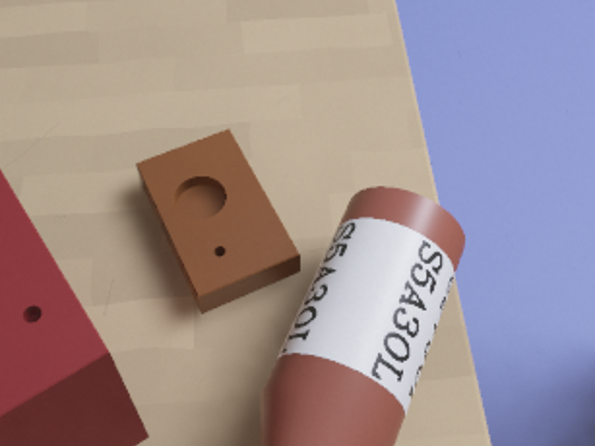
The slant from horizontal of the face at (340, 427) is 30°.
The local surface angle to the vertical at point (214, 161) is 90°.
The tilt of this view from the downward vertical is 32°.
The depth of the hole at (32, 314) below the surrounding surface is 5 mm.
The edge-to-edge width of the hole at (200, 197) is 21 mm.
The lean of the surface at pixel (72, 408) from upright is 0°.
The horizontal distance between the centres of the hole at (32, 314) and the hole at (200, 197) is 90 mm.
